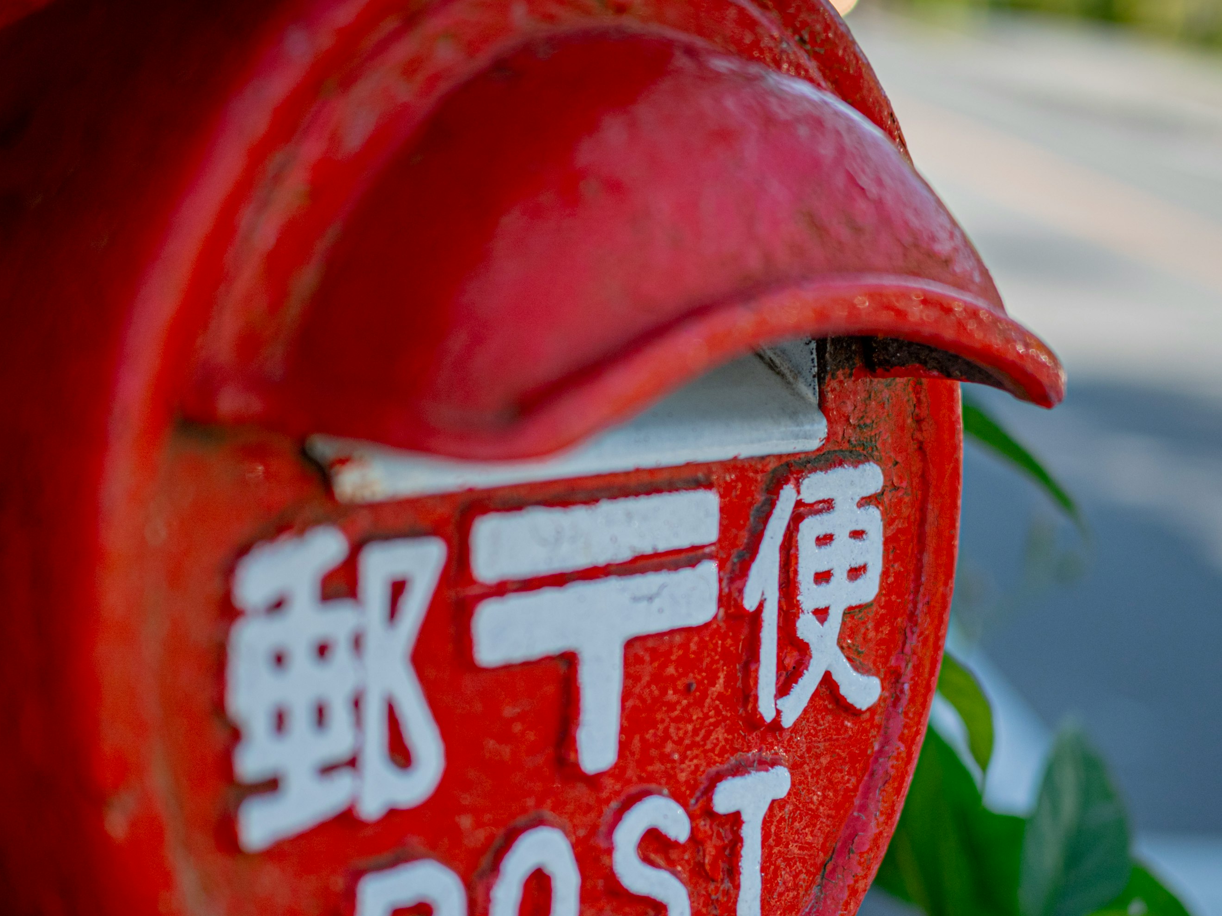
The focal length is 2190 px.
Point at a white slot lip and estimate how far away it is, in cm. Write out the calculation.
Pixel: (632, 445)
Opposite edges: (334, 484), (817, 399)
Size in the image = √((817 - 334)² + (484 - 399)²) = 490 px
Actual size ≈ 12.7 cm
Distance = focal length × actual size / size in the image = 2190 × 12.7 / 490 = 56.8 cm
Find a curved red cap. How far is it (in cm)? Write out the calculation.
Pixel: (599, 254)
Opposite edges: (215, 318), (939, 204)
Size in the image = √((939 - 215)² + (318 - 204)²) = 733 px
Actual size ≈ 16.3 cm
Distance = focal length × actual size / size in the image = 2190 × 16.3 / 733 = 48.7 cm
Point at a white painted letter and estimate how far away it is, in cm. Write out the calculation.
Pixel: (292, 685)
Opposite edges: (292, 834), (299, 536)
Size in the image = √((299 - 292)² + (834 - 536)²) = 298 px
Actual size ≈ 6.8 cm
Distance = focal length × actual size / size in the image = 2190 × 6.8 / 298 = 50.0 cm
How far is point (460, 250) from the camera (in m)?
0.476
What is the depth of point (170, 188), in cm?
47.5
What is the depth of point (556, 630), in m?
0.547
